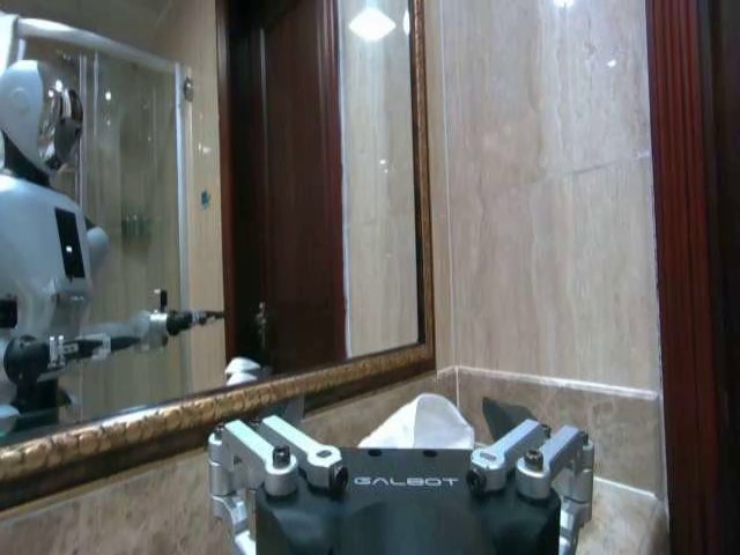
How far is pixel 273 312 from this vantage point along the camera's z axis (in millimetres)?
1486

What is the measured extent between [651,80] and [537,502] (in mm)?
672

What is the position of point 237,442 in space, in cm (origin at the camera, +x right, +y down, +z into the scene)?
(-5.3, 4.7, 14.8)

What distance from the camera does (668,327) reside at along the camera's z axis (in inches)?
22.59

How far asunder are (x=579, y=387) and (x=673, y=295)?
0.600 feet

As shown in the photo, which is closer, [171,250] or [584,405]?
[584,405]

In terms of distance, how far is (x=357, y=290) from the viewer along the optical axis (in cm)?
107.0

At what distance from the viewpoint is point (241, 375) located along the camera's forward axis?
0.680 metres

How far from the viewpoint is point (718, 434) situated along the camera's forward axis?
1.766 feet

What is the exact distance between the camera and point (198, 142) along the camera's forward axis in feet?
5.947

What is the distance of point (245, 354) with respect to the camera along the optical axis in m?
1.531

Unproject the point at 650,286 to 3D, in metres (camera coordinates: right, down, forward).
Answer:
(0.449, 0.002, 0.608)

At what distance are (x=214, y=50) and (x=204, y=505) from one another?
165.8 cm

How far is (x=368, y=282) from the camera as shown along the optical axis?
1048 millimetres

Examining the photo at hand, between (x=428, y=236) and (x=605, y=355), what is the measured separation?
0.353m

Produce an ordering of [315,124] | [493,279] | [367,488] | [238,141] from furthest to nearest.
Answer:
[238,141] > [315,124] > [493,279] > [367,488]

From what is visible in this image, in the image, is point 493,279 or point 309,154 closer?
point 493,279

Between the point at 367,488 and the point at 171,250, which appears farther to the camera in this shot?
the point at 171,250

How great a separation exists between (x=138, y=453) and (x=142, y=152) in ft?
6.167

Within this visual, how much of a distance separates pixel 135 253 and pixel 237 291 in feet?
1.926

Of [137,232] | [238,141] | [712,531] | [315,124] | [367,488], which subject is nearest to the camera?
[367,488]

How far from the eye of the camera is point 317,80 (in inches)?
50.86

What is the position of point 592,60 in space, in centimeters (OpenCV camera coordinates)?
(39.1, -29.9, 66.9)
